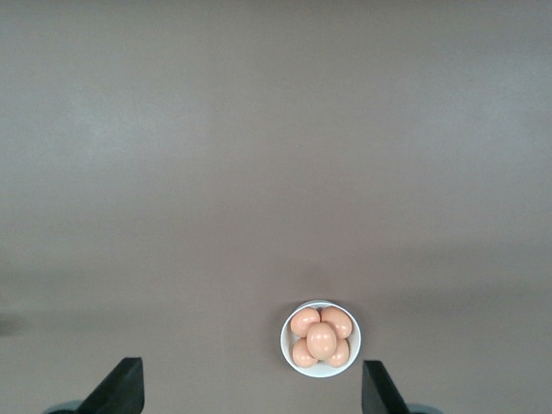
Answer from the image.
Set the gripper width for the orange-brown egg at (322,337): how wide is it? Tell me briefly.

Roughly 0.042 metres.

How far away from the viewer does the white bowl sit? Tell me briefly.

Its depth is about 0.561 metres.

